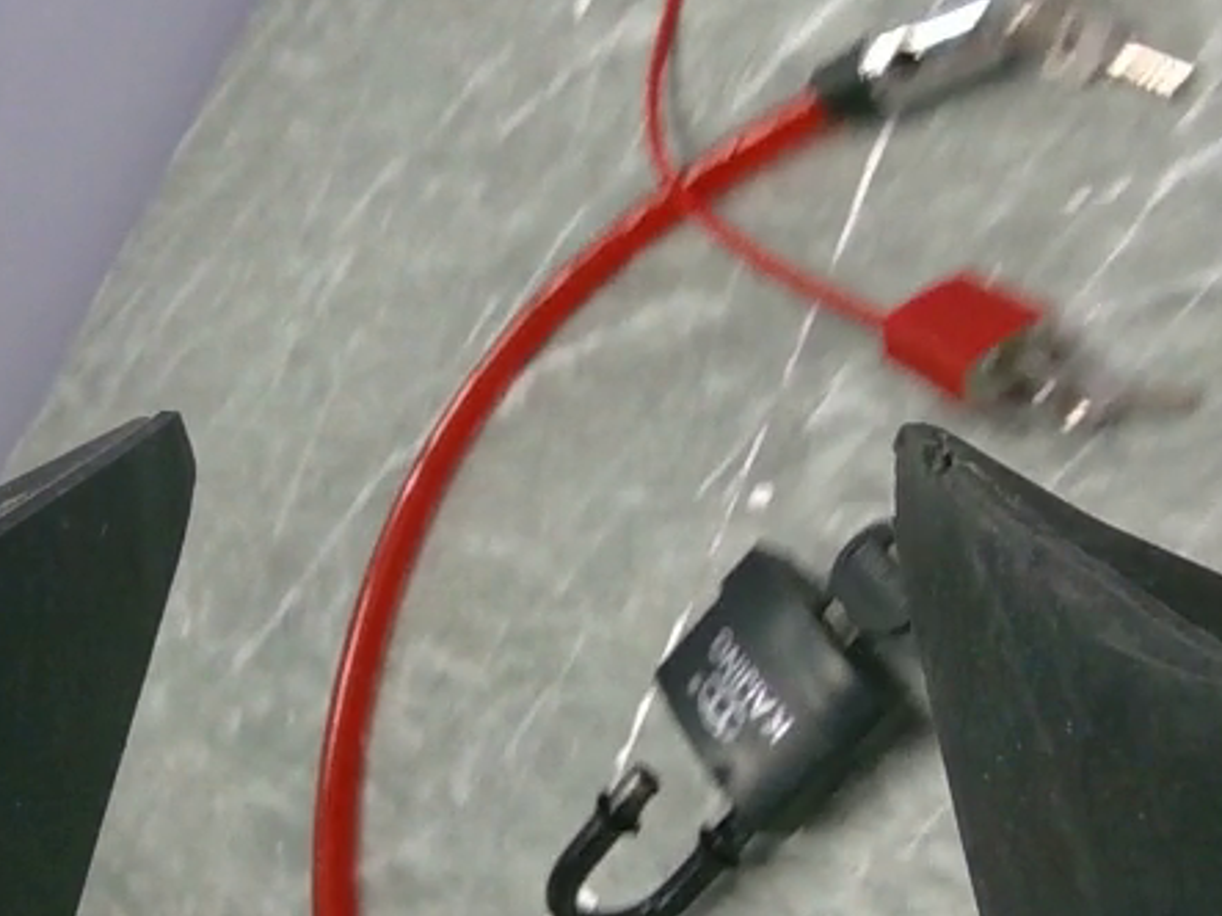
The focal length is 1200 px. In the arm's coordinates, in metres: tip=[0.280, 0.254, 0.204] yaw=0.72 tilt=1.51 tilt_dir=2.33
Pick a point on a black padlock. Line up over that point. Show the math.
Black padlock: at (779, 691)
Where the gripper would land: (1081, 764)
Gap right in the image ≈ -0.060 m
Gap up in the image ≈ 0.022 m
Image right, in the arm's axes = (cos(yaw), sin(yaw)) = (cos(0.72), sin(0.72)) = (0.752, 0.659)
Image up, in the arm's axes = (-sin(yaw), cos(yaw)) = (-0.659, 0.752)
Move = gap right × image right + gap up × image up = -0.060 × (0.752, 0.659) + 0.022 × (-0.659, 0.752) = (-0.060, -0.023) m
Goal = tip + move = (0.280, 0.254) + (-0.060, -0.023) = (0.220, 0.231) m
Length of the move = √((-0.060)² + (-0.023)²) = 0.064 m
Lined up to begin with (within 0.02 m)? 0.064 ≥ 0.02, so no
